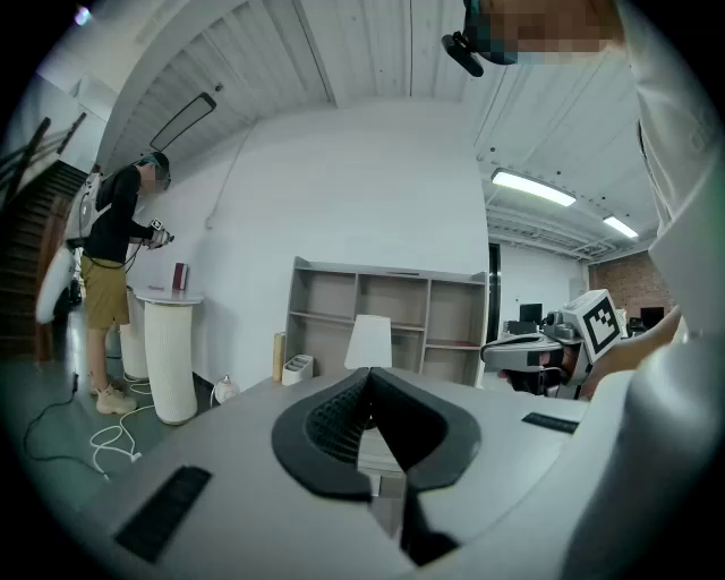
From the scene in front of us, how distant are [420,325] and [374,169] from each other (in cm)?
96.6

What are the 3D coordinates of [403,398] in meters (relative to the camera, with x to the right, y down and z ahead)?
(0.019, 0.054, 0.073)

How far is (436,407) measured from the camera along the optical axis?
5.9 cm

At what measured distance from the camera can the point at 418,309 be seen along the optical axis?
82.9 centimetres

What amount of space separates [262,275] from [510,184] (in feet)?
8.019

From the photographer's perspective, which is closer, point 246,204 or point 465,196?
point 465,196

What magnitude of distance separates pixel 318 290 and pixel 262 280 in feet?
1.295

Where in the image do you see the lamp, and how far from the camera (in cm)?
(368, 341), 53.0 cm

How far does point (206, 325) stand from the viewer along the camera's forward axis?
1.004 metres

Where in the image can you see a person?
[113, 283]

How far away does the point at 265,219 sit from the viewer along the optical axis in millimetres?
1016

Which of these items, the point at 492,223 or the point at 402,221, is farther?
the point at 492,223

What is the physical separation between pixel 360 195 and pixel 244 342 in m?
1.175

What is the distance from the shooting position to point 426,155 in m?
0.920

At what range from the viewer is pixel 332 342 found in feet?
2.832

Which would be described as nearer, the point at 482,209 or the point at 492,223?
the point at 482,209

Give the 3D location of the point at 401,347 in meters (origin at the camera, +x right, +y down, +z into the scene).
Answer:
(0.185, 0.297, 0.813)

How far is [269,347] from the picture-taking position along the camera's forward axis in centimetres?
91.5

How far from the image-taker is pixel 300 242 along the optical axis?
956 mm
